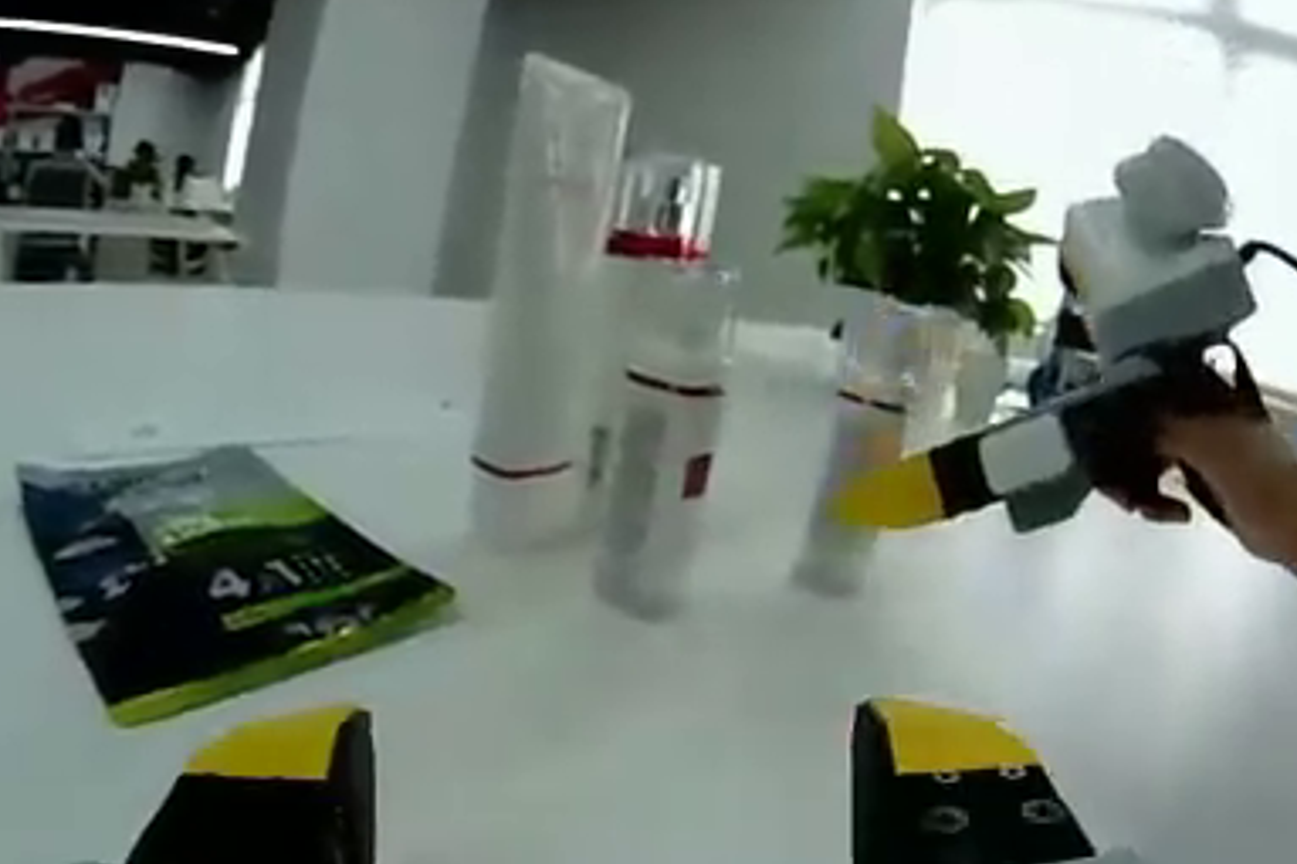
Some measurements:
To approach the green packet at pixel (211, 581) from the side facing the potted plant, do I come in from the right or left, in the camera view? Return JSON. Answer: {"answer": "right"}
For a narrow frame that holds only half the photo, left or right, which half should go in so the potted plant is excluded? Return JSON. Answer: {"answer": "left"}
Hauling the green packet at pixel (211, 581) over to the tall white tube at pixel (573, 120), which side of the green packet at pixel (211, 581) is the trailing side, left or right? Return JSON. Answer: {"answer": "left"}
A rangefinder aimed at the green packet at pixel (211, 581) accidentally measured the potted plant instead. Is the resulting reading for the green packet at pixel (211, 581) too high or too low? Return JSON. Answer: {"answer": "too high"}
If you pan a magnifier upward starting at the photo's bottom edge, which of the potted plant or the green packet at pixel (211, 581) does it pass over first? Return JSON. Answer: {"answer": "the green packet"}
